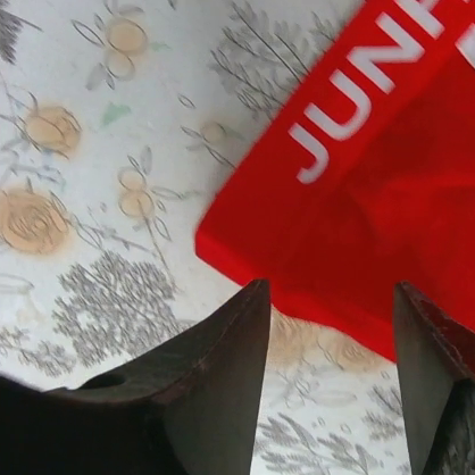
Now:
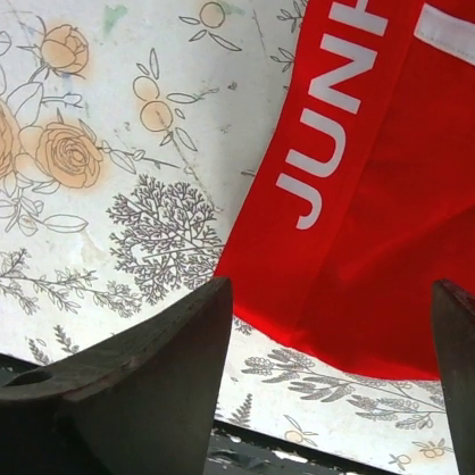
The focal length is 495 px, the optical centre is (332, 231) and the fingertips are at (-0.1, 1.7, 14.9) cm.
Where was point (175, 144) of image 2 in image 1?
[149, 231]
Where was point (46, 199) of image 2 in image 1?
out of view
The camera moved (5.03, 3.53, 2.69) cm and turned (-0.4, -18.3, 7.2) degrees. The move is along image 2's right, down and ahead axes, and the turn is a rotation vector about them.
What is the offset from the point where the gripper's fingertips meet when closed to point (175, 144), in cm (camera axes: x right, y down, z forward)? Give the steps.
In image 1: (149, 231)
Lens distortion: small
With the camera's turn undone = (149, 231) rotated by (0.4, 18.3, -7.2) degrees = (316, 240)
Parallax in x = 316 − 175 = 141 px
Pixels from centre = 316 − 332 = -16 px
Depth = (focal length × move right − pixels from centre × move ahead) ÷ parallax = (495 × 5.03 − (-16) × 2.69) ÷ 141 = (2489.85 − (-43.04)) ÷ 141 = 2532.89 ÷ 141 = 18.0 cm
Right of the camera = (x − centre x) × depth ÷ focal length = (175 − 332) × 18.0 ÷ 495 = -5.7 cm
Down from the camera = (y − centre y) × depth ÷ focal length = (144 − 231) × 18.0 ÷ 495 = -3.2 cm
From the fingertips = (right, down, depth) − fingertips = (-5.7, -3.2, 18.0) − (-0.1, 1.7, 14.9) = (-5.6, -4.9, 3.1) cm
Between the fingers? no
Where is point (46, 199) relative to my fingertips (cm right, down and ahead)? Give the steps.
In image 1: out of view, so can't triangulate
Estimated depth ≈ 20.0 cm
Right of the camera = (x − centre x) × depth ÷ focal length = (46 − 332) × 20.0 ÷ 495 = -11.6 cm
Down from the camera = (y − centre y) × depth ÷ focal length = (199 − 231) × 20.0 ÷ 495 = -1.3 cm
From the fingertips = (right, down, depth) − fingertips = (-11.6, -1.3, 20.0) − (-0.1, 1.7, 14.9) = (-11.5, -3.0, 5.1) cm
Between the fingers? no
